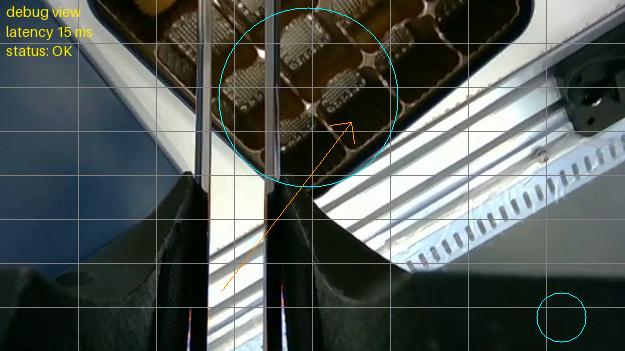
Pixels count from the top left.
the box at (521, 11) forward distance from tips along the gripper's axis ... 14.2 cm.
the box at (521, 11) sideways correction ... Right 15.9 cm.
